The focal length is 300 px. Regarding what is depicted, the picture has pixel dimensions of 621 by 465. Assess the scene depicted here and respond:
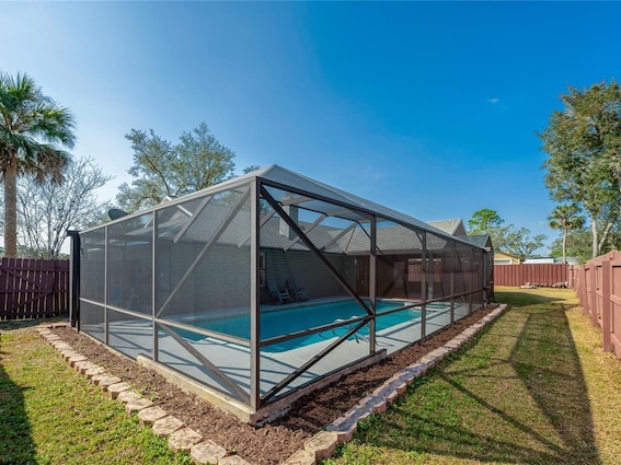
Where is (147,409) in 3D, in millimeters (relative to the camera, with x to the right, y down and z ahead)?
(-1553, 1684, 2800)

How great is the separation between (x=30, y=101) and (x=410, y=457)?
1280 cm

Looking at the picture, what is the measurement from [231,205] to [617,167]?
72.9ft

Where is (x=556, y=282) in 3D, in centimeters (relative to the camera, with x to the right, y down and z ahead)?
(1744, 358, 2222)

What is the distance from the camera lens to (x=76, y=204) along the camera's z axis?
14.2m

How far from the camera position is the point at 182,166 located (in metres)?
17.7

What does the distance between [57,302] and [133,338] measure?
5717 mm

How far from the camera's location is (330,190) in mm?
4305

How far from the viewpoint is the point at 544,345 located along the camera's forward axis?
5.85 metres

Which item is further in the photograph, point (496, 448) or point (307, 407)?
point (307, 407)

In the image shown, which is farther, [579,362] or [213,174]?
[213,174]

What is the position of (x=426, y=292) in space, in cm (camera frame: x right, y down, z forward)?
(243, 127, 647)

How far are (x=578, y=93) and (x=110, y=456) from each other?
25.8 metres

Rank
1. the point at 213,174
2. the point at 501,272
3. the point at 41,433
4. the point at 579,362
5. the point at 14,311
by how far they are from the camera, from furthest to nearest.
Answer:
the point at 501,272, the point at 213,174, the point at 14,311, the point at 579,362, the point at 41,433

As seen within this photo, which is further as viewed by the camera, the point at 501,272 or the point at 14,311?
the point at 501,272

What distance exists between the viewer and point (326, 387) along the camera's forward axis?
11.3ft

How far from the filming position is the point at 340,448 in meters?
2.38

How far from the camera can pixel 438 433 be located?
2676mm

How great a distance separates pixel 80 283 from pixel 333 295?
5.30 m

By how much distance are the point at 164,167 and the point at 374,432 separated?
18.6 metres

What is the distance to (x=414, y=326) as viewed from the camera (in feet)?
22.0

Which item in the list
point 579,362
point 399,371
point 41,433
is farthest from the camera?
point 579,362

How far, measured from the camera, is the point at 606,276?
5413 millimetres
